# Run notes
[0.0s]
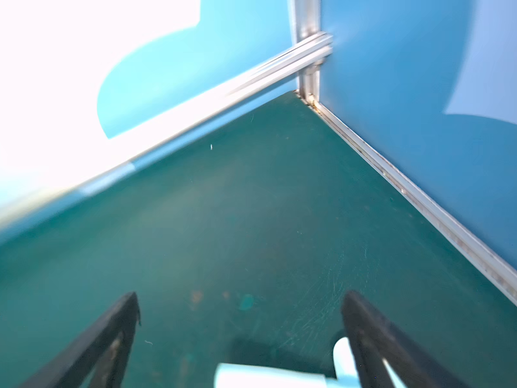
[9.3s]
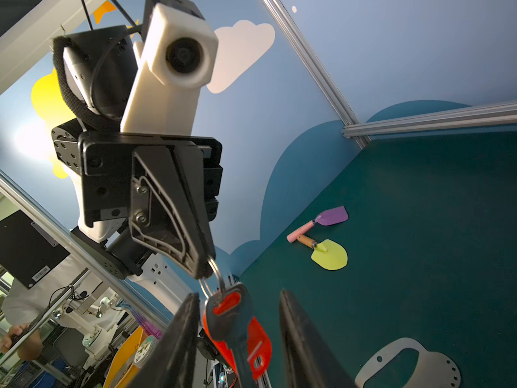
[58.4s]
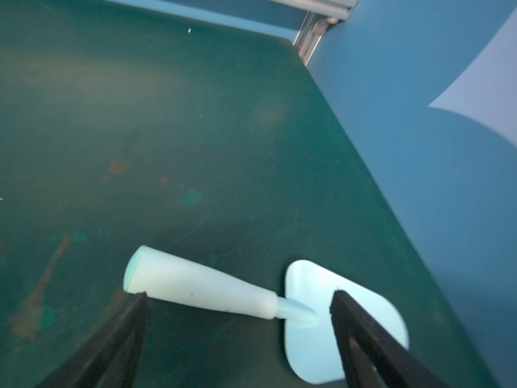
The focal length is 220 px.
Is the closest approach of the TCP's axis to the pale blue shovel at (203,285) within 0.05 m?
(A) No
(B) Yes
(B)
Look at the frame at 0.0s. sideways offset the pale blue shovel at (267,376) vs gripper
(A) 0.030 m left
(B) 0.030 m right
(B)
